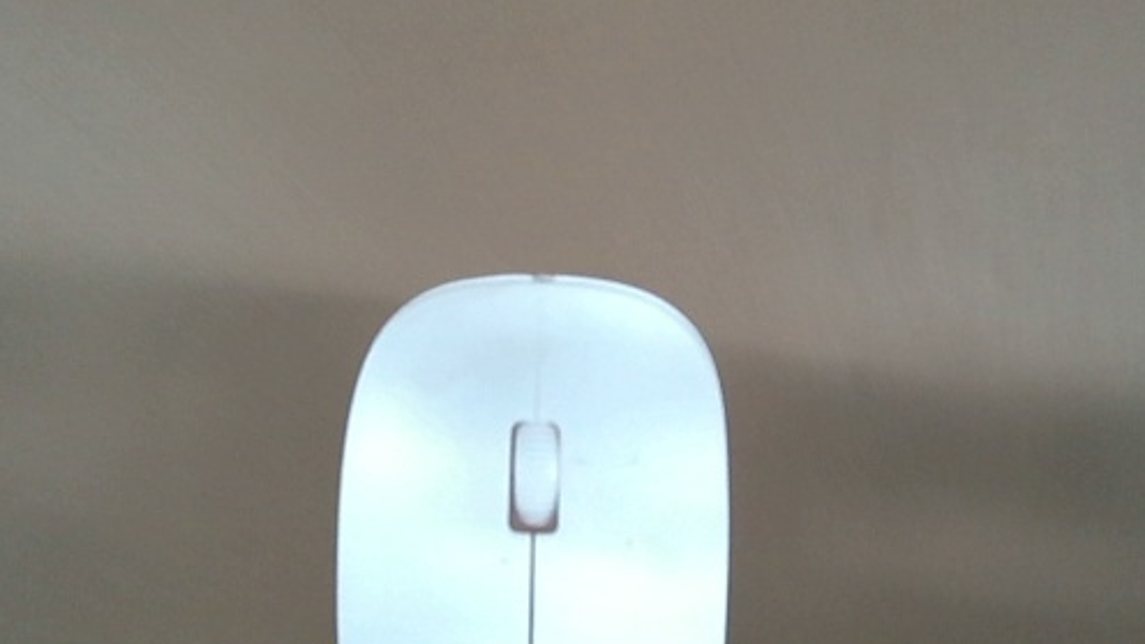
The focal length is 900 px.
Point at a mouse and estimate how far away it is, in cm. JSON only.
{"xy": [532, 543], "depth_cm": 13.3}
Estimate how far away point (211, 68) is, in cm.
21.9
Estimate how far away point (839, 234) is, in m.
0.231
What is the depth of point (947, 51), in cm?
22.7
